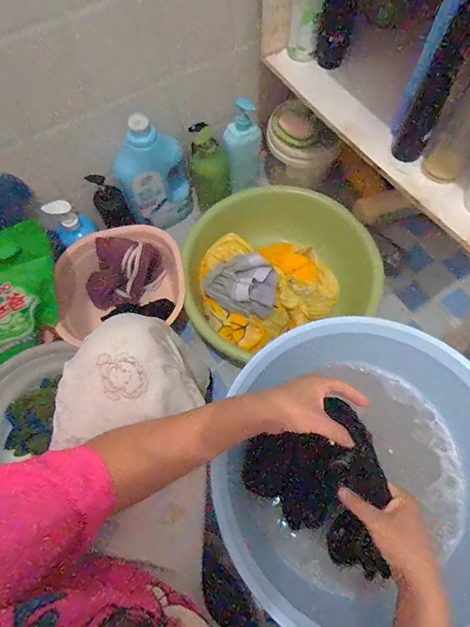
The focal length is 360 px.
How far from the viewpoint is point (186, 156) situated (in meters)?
0.825

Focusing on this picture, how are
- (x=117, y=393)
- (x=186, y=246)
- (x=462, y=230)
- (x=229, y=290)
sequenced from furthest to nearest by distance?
(x=186, y=246) → (x=229, y=290) → (x=462, y=230) → (x=117, y=393)

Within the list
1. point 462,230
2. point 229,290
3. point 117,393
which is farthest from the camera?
point 229,290

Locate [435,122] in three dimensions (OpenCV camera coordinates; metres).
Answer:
(0.299, -0.285, 0.541)

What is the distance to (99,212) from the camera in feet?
2.622

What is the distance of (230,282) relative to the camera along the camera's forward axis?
731 millimetres

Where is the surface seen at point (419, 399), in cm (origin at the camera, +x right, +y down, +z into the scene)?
(28.3, 13.3, 55.6)

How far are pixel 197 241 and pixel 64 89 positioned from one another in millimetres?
354

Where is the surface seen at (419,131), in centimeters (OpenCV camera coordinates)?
(28.7, -28.4, 56.4)

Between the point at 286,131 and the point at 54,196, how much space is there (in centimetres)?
52.1

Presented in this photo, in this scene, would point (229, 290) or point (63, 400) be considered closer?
point (63, 400)

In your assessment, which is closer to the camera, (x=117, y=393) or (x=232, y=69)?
(x=117, y=393)

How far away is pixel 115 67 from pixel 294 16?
0.325 metres

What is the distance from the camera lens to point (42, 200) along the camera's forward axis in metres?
0.705

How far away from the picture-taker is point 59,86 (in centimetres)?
57.3

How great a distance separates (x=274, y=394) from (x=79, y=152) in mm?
611

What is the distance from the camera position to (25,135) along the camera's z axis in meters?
0.580

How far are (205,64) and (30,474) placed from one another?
77.3 centimetres

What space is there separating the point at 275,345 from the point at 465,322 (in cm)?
58.6

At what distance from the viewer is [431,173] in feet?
1.874

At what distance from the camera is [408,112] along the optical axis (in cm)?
56.3

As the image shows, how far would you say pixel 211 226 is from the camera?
2.612 feet

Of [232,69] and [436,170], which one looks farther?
[232,69]
